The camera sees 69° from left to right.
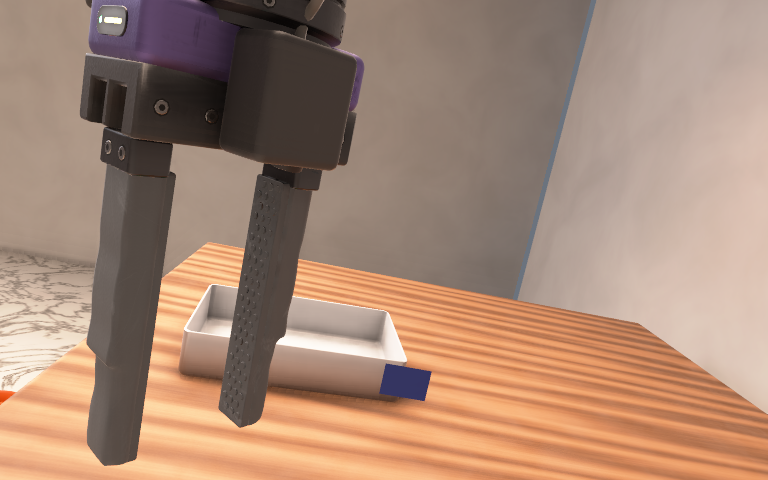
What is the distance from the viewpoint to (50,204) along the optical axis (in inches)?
116.10

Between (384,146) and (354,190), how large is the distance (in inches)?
11.21

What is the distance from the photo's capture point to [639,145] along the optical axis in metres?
1.759

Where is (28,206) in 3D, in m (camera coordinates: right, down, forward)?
(-1.879, -0.177, 2.946)

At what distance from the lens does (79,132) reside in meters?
2.882

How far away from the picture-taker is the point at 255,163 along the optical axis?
9.695ft

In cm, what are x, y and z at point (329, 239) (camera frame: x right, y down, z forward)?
(-29.9, -0.3, 305.6)

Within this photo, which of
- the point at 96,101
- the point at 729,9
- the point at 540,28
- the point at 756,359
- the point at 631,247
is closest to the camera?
the point at 96,101

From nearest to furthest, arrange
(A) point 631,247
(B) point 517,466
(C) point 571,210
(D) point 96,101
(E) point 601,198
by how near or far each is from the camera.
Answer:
1. (D) point 96,101
2. (B) point 517,466
3. (A) point 631,247
4. (E) point 601,198
5. (C) point 571,210

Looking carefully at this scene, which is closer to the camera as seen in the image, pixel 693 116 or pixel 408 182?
pixel 693 116

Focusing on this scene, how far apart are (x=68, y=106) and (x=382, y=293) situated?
98.50 inches

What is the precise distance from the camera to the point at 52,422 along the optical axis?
501 mm

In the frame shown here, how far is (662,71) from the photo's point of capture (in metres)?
1.707

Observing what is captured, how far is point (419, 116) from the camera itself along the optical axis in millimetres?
2945

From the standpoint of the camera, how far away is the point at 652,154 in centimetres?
167.2

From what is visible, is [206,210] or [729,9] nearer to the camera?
[729,9]

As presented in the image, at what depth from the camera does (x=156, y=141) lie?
0.162 m

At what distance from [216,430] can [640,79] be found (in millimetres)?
1788

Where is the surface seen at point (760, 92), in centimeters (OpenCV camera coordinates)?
(85.6, -33.5, 126.7)

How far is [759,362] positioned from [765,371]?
2.3 centimetres

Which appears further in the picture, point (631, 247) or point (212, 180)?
point (212, 180)

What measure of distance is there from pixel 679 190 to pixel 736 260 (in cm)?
31.7
